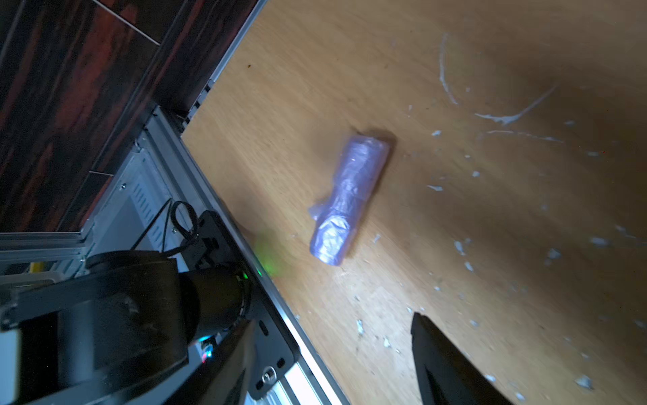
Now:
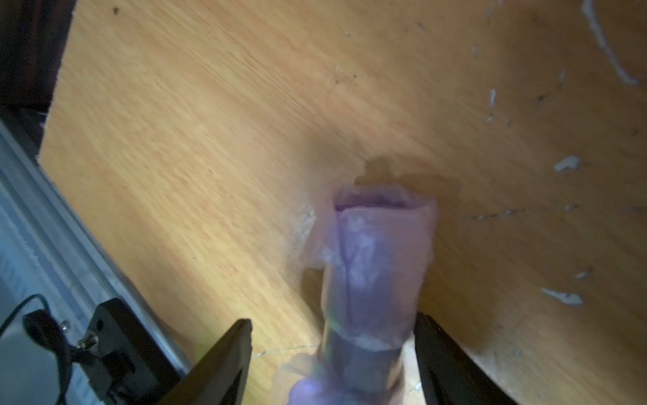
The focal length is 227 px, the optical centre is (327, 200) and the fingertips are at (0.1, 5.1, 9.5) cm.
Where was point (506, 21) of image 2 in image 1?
[415, 81]
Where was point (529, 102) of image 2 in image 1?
[422, 110]
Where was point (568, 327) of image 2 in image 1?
[437, 201]
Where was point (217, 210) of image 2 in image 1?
[283, 158]
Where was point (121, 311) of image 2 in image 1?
[215, 216]
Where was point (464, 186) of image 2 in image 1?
[398, 142]
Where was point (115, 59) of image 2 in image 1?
[243, 87]
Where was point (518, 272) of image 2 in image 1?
[418, 178]
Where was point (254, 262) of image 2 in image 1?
[299, 184]
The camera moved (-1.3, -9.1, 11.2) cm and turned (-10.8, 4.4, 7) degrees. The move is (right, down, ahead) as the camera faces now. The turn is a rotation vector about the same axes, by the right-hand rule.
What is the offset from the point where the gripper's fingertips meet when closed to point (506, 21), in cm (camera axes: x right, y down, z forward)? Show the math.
In image 1: (415, 81)
Lens distortion: small
With the camera's turn undone = (415, 81) rotated by (10.8, -4.4, -7) degrees = (386, 13)
Shift in x = 386 - 506 = -120 px
Pixels from centre = 386 - 327 = 59 px
Depth = (focal length * move right - pixels from centre * move ahead) / shift = (227 * (-1.3) - 59 * 11.2) / (-120) = (-295.1 - 660.8) / (-120) = -955.9 / (-120) = 8.0 cm
Right of the camera: about 6.3 cm
Down from the camera: about -5.9 cm
Offset = (right, down, depth) - fingertips = (6.3, -5.9, 8.0) - (0.1, 5.1, 9.5) = (6.2, -11.0, -1.5) cm
Would the fingertips close on that exact spot? no
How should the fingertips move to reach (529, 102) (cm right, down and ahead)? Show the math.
In image 1: (422, 110)
Lens distortion: small
With the camera's turn undone = (422, 110) rotated by (10.8, -4.4, -7) degrees = (396, 48)
Shift in x = 396 - 529 = -133 px
Pixels from centre = 396 - 327 = 69 px
Depth = (focal length * move right - pixels from centre * move ahead) / shift = (227 * (-1.3) - 69 * 11.2) / (-133) = (-295.1 - 772.8) / (-133) = -1067.9 / (-133) = 8.0 cm
Right of the camera: about 7.2 cm
Down from the camera: about -3.3 cm
Offset = (right, down, depth) - fingertips = (7.2, -3.3, 8.0) - (0.1, 5.1, 9.5) = (7.1, -8.4, -1.5) cm
Would the fingertips close on that exact spot? no
